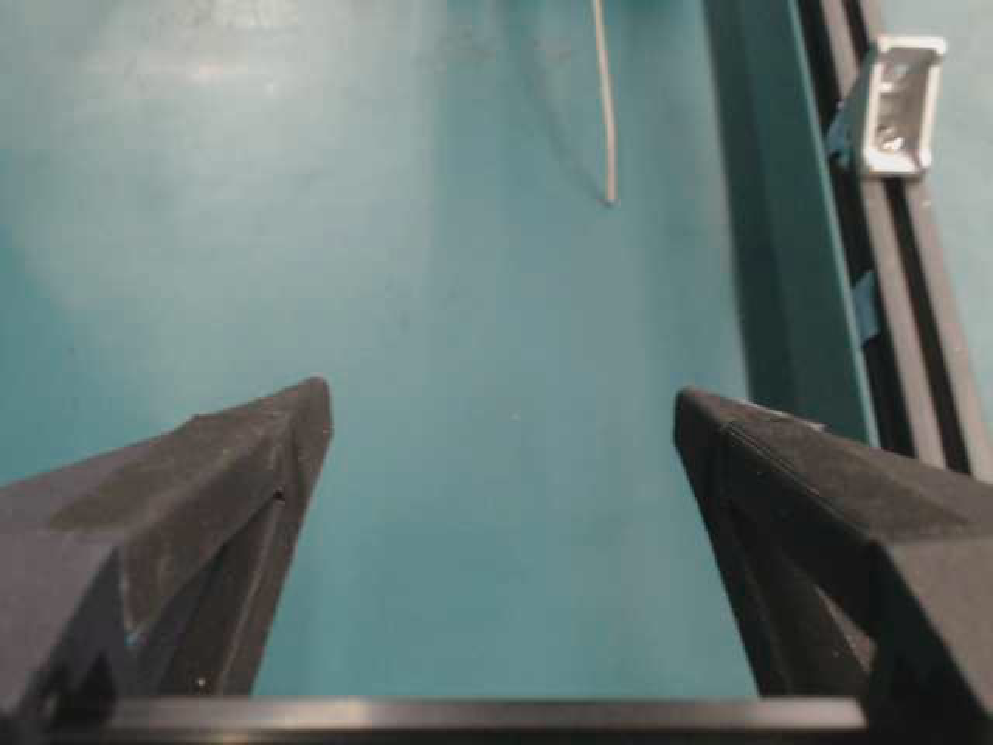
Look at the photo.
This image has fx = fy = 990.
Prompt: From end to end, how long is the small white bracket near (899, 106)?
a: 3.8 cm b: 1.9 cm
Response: a

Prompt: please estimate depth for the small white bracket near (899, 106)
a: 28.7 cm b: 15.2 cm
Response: a

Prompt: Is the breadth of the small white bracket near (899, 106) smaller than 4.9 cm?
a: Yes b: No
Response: a

